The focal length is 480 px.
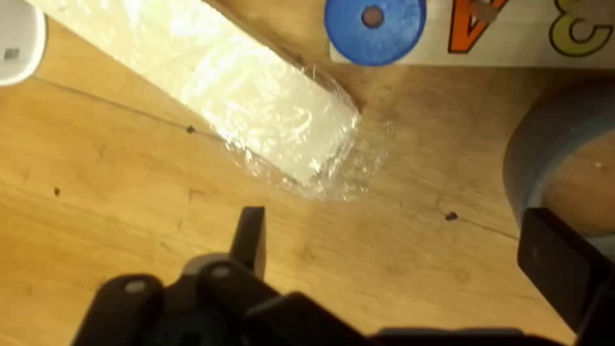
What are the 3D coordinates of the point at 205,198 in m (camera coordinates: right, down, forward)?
(-0.063, 0.016, 0.298)

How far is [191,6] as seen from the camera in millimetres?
226

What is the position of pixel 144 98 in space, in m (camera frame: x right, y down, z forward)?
(-0.096, -0.044, 0.279)

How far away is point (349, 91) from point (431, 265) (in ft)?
0.38

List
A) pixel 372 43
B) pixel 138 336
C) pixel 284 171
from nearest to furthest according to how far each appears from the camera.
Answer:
1. pixel 138 336
2. pixel 372 43
3. pixel 284 171

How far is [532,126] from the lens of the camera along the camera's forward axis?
8.85 inches

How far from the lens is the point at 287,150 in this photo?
0.825 feet

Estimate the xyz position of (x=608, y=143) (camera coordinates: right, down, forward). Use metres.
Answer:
(0.148, -0.015, 0.235)

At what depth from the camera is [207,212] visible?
11.89 inches

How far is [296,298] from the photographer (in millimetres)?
98

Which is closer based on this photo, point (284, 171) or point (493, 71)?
point (493, 71)

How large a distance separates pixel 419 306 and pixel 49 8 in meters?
0.26

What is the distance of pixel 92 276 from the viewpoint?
34.5cm

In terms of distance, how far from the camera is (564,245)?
135 millimetres

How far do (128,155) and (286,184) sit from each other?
4.01 inches

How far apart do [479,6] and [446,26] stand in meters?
0.02

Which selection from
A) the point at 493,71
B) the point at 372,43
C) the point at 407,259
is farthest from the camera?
the point at 407,259

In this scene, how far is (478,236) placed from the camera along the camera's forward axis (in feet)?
0.88

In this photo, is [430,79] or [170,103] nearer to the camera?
[430,79]

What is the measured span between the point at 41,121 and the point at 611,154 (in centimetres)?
32.6

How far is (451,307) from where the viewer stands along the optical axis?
292 mm

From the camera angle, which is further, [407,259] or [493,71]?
[407,259]

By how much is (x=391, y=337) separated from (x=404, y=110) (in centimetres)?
16.8
